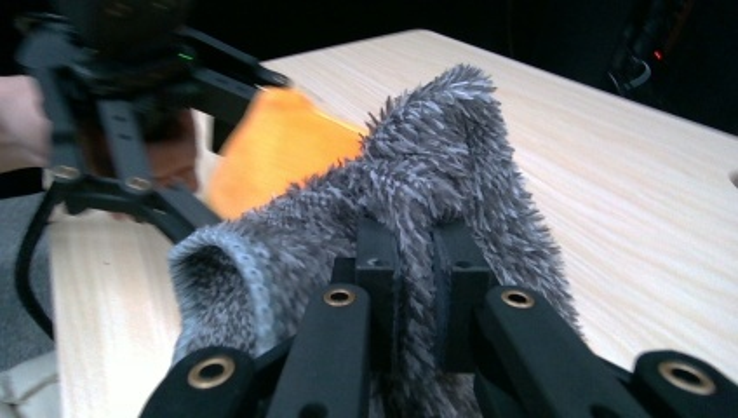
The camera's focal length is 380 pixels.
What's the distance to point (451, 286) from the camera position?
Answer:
It's roughly 0.073 metres from the lens.
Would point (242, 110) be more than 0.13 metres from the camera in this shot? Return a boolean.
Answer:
True
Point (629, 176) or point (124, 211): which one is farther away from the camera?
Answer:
Point (629, 176) sits farther back.
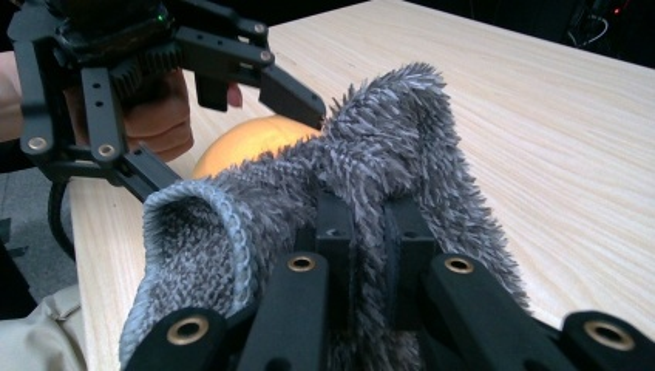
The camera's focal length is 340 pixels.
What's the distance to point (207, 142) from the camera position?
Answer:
It's roughly 0.335 metres from the lens.
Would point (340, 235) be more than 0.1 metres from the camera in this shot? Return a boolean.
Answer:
False
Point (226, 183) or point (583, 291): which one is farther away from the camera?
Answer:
Point (583, 291) sits farther back.
